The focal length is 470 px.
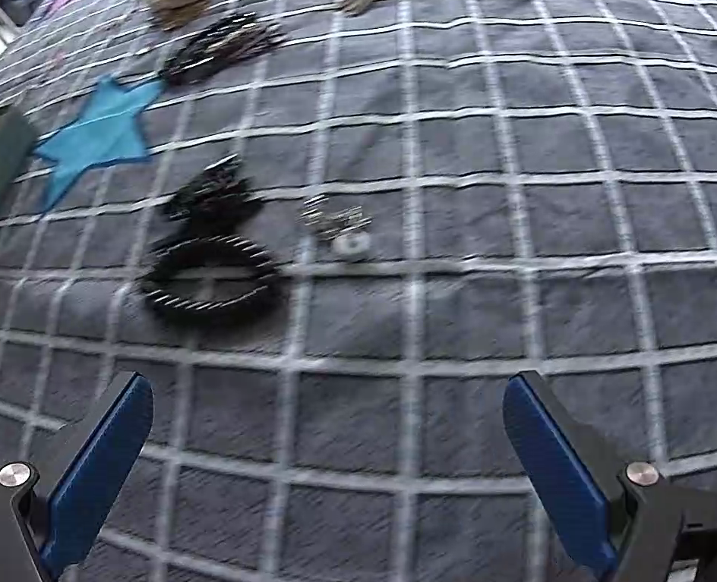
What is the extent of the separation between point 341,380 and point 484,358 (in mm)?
50

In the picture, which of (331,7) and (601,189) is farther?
(331,7)

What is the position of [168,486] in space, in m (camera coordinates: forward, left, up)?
(0.154, 0.069, -0.074)

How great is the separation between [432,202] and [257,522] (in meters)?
0.137

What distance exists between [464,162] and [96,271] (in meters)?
0.181

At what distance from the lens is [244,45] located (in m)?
0.259

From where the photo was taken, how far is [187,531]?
0.477 feet

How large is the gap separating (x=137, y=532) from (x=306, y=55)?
25.5cm

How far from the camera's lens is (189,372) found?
17.2 cm

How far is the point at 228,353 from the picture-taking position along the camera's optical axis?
0.172 meters

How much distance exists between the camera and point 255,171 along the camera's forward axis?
21.1cm

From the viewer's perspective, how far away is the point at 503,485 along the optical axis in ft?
0.444

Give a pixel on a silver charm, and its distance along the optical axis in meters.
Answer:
(339, 222), 0.189 meters

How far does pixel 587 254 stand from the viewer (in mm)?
162

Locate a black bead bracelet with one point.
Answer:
(213, 283)

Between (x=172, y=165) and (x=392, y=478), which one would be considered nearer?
(x=392, y=478)

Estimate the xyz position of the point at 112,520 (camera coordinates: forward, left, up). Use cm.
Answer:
(15.0, 9.4, -9.3)

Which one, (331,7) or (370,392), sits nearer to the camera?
(370,392)

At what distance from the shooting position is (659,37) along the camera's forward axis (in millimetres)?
204
